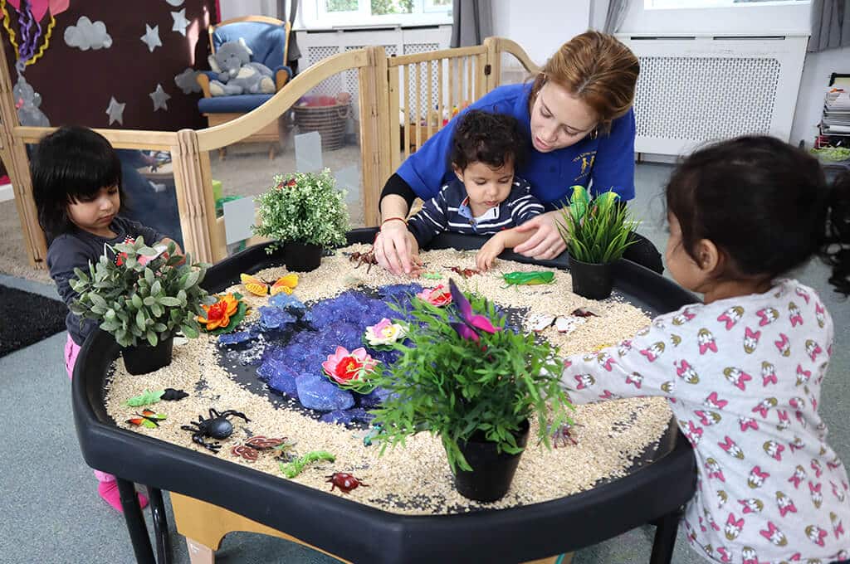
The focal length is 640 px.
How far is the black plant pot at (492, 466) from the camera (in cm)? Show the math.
Endpoints: (526, 419), (495, 502)
True size ≈ 10.4 cm
Size in the image = √((526 - 495)² + (502 - 419)²) = 89 px
Depth = focal length · true size / size in the image = 640 · 10.4 / 89 = 74.8 cm
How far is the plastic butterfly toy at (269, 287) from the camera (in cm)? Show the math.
Endpoints: (241, 284), (298, 283)
True size ≈ 12.7 cm
Size in the image = √((298 - 241)² + (284 - 283)²) = 57 px
Depth = focal length · true size / size in the image = 640 · 12.7 / 57 = 142.6 cm
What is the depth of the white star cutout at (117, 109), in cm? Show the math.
Endpoints: (114, 96), (110, 125)
True size ≈ 19.5 cm
Size in the image = √((114 - 110)² + (125 - 96)²) = 29 px
Depth = focal length · true size / size in the image = 640 · 19.5 / 29 = 430.3 cm
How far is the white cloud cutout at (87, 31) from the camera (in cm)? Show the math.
Endpoints: (63, 37), (111, 37)
True size ≈ 29.3 cm
Size in the image = 111 - 63 = 48 px
Depth = focal length · true size / size in the image = 640 · 29.3 / 48 = 390.7 cm
